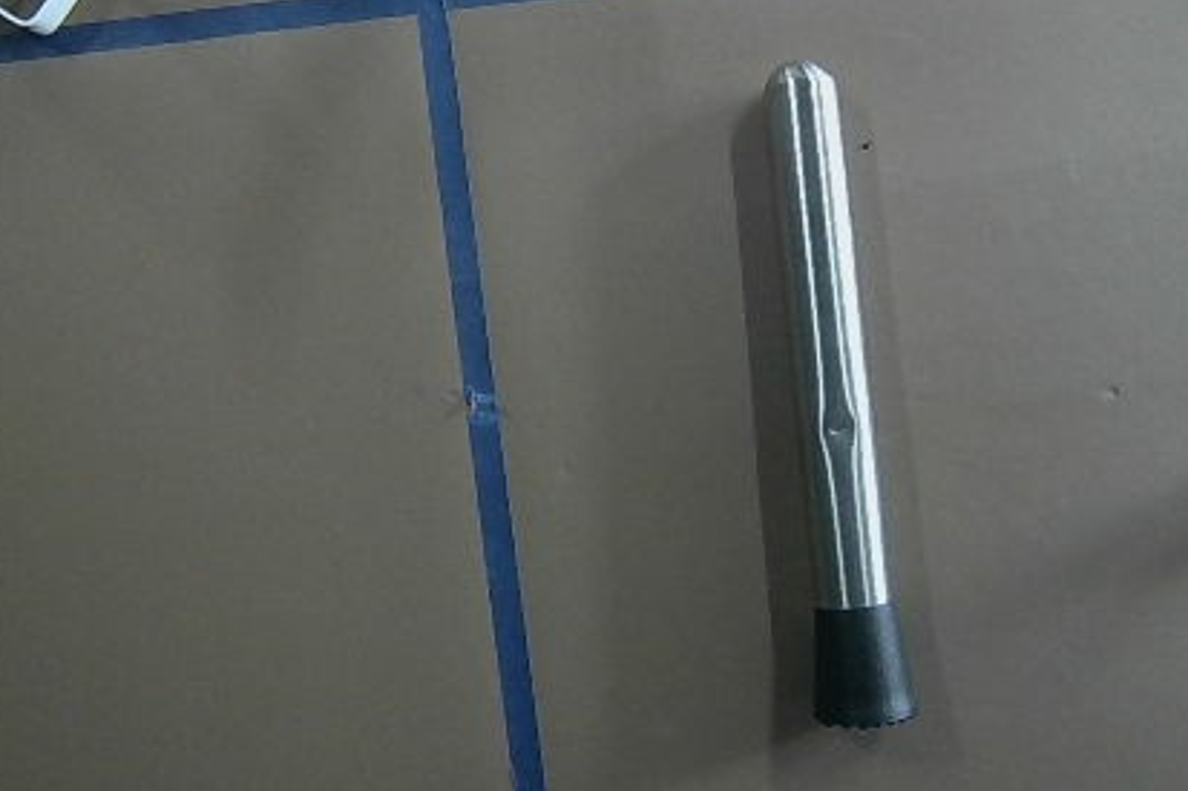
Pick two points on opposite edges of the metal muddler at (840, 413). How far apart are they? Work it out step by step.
True size ≈ 20.5 cm
Endpoints: (812, 65), (866, 725)
Apparent size = sqrt((866 - 812)^2 + (725 - 65)^2) = 662 px
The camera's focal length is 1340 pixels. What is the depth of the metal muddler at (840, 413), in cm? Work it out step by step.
Distance from the camera = focal length * true size / apparent size = 1340 * 20.5 / 662 = 41.5 cm
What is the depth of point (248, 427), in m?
0.42
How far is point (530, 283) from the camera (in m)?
0.43
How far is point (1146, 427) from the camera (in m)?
0.44
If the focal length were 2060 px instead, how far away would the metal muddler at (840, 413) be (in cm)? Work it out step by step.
Distance from the camera = focal length * true size / apparent size = 2060 * 20.5 / 662 = 63.8 cm
